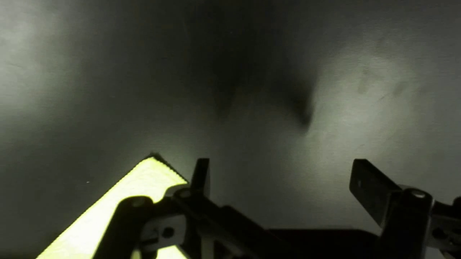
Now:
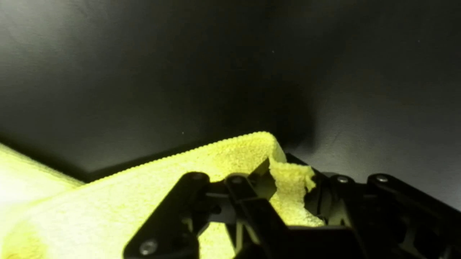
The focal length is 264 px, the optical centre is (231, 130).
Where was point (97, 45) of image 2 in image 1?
out of view
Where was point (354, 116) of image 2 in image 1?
[212, 115]
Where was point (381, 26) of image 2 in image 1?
[188, 33]
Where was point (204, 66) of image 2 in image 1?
[68, 127]
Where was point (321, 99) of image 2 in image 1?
[175, 113]
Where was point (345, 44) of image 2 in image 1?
[166, 62]
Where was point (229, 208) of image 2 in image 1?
on the gripper
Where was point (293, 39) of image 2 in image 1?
[120, 77]
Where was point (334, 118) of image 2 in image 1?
[195, 123]
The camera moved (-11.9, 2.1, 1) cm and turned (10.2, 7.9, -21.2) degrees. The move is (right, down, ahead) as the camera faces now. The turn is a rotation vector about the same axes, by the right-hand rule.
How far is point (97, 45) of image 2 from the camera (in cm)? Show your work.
Same point in image 1: out of view, so can't triangulate
Depth by eye ~ 15.3 cm
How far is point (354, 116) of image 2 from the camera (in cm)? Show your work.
Same point in image 1: (212, 115)
Lens distortion: small
Without the rotation = (212, 115) rotated by (-10.2, -7.9, 21.2) degrees = (174, 149)
Shift in x = 174 - 354 = -180 px
Pixels from centre = 174 - 231 = -57 px
Depth = (focal length * move right - pixels from centre * move ahead) / shift = (264 * (-11.9) - (-57) * 1) / (-180) = (-3141.6 - (-57)) / (-180) = -3084.6 / (-180) = 17.1 cm
